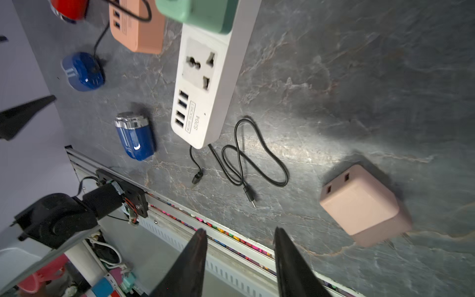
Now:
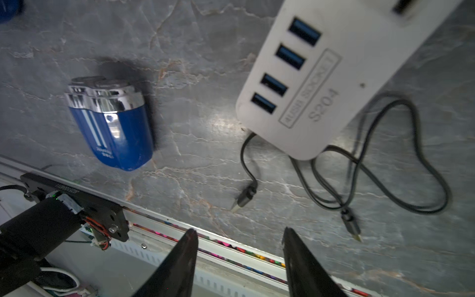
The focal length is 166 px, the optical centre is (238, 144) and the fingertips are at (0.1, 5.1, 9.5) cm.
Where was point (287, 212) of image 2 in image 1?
[222, 190]
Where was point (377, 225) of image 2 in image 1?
[266, 197]
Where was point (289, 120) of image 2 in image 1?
[188, 129]
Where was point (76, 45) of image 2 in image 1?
[123, 96]
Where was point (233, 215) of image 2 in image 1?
[197, 194]
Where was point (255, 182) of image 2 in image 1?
[198, 168]
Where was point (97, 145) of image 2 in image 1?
[126, 146]
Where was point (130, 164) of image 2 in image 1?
[141, 157]
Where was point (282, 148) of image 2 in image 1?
[190, 144]
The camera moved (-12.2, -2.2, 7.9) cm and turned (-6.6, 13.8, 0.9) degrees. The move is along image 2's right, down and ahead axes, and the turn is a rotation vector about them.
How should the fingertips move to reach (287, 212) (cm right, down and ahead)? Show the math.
Same point in image 1: (222, 190)
Lens distortion: small
Without the rotation = (222, 190) rotated by (6.6, -13.8, -0.9) degrees = (181, 172)
Shift in x = 181 - 287 = -106 px
Pixels from centre = 181 - 238 = -57 px
Depth = (focal length · move right - pixels from centre · move ahead) / shift = (166 · (-12.2) - (-57) · 7.9) / (-106) = (-2025.2 - (-450.3)) / (-106) = -1574.9 / (-106) = 14.9 cm
Right of the camera ≈ 4.4 cm
Down from the camera ≈ 5.7 cm
From the fingertips = (right, down, depth) - fingertips = (4.4, 5.7, 14.9) - (0.1, 5.1, 9.5) = (4.3, 0.6, 5.4) cm
Between the fingers? no
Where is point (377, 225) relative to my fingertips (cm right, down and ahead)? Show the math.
Same point in image 1: (266, 197)
Lens distortion: small
Without the rotation = (266, 197) rotated by (6.6, -13.8, -0.9) degrees = (226, 176)
Shift in x = 226 - 377 = -151 px
Pixels from centre = 226 - 238 = -12 px
Depth = (focal length · move right - pixels from centre · move ahead) / shift = (166 · (-12.2) - (-12) · 7.9) / (-151) = (-2025.2 - (-94.8)) / (-151) = -1930.4 / (-151) = 12.8 cm
Right of the camera ≈ 10.7 cm
Down from the camera ≈ 5.8 cm
From the fingertips = (right, down, depth) - fingertips = (10.7, 5.8, 12.8) - (0.1, 5.1, 9.5) = (10.6, 0.7, 3.3) cm
Between the fingers? no
